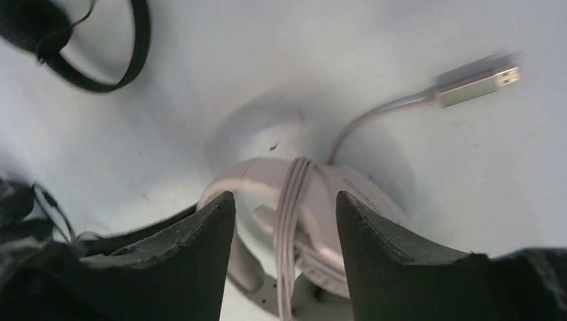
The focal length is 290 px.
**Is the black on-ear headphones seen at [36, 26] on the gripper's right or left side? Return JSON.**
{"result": "left"}

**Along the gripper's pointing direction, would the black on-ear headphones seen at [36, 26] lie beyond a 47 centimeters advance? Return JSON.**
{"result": false}

